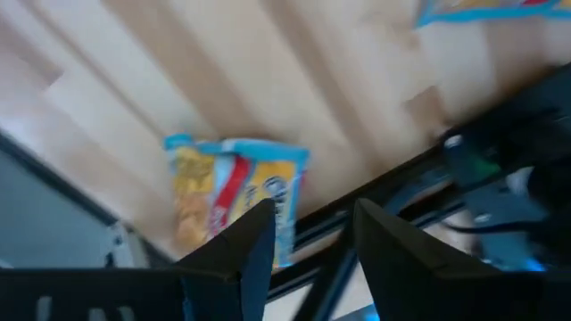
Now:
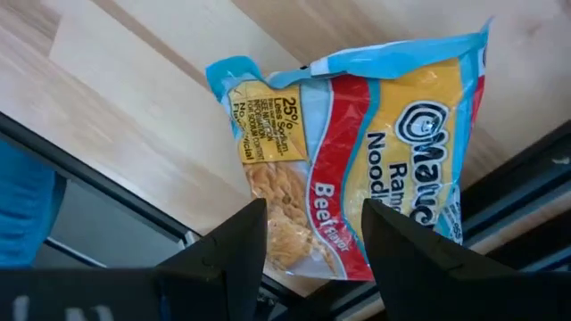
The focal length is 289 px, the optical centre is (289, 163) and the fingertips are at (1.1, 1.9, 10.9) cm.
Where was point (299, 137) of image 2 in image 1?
[210, 181]
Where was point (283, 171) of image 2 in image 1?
[198, 197]
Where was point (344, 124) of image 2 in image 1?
[236, 179]
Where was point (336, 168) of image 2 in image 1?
[228, 200]
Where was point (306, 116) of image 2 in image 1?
[216, 171]
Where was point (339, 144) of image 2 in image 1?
[231, 188]
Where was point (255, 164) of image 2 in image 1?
[182, 191]
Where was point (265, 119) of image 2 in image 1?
[194, 169]
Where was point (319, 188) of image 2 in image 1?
[217, 209]
